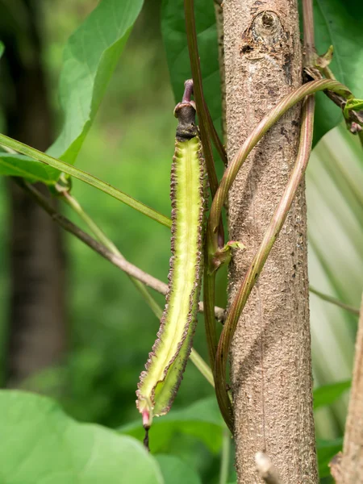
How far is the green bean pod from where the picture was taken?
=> 409mm
